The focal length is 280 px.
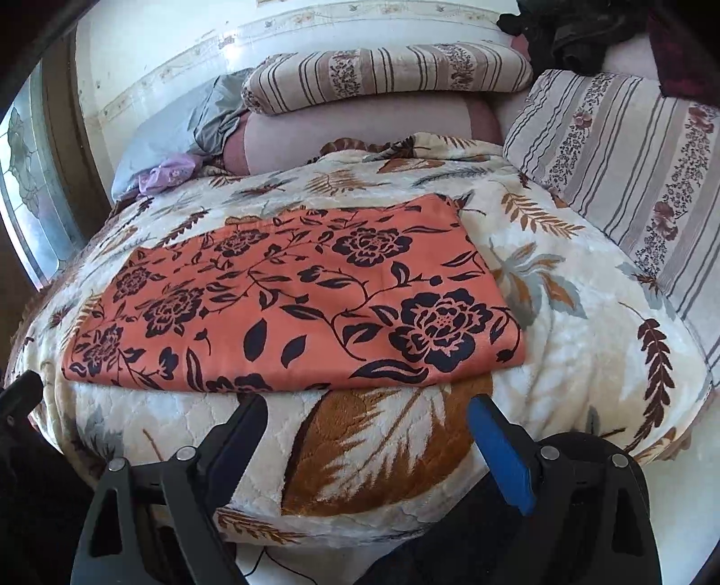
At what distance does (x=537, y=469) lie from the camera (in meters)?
0.06

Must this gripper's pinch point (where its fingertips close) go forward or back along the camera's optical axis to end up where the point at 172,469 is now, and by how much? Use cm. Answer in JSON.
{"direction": "back", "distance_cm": 7.3}

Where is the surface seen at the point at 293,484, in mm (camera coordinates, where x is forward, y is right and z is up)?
(150, -47, -108)

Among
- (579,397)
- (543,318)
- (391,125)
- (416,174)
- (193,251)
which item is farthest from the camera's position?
(391,125)

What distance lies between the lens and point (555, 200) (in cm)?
39.5

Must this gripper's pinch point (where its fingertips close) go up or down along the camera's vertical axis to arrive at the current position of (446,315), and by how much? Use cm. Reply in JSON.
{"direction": "up", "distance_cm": 3.8}

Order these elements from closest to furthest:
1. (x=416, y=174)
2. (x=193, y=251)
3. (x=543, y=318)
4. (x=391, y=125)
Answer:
(x=543, y=318), (x=193, y=251), (x=416, y=174), (x=391, y=125)

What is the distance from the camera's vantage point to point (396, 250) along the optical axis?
254 mm

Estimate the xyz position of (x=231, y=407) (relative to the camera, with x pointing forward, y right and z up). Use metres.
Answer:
(0.177, -0.098, -0.066)

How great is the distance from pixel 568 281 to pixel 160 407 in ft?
1.33

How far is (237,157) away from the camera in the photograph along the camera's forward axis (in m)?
0.63

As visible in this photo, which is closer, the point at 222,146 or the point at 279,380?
the point at 279,380

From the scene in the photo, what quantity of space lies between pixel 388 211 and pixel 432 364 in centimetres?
21.7

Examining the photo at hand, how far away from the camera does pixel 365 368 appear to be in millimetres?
168

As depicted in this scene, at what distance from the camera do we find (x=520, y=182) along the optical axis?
44.0 centimetres

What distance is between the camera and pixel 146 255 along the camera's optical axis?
32.0 centimetres

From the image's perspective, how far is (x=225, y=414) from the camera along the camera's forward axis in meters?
0.17

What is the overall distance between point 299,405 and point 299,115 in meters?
0.72

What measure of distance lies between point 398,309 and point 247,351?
11.3cm

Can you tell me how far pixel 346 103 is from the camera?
557 millimetres

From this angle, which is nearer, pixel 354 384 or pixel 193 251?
pixel 354 384

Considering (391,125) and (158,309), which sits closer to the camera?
(158,309)

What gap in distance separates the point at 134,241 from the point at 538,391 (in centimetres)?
69.3

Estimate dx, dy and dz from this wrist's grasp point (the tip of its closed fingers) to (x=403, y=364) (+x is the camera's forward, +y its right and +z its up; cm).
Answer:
(4.1, 2.3, 0.7)

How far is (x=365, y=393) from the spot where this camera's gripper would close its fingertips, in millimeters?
55

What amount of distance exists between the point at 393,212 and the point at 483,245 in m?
0.11

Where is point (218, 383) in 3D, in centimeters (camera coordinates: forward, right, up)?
(16.9, -10.2, -4.6)
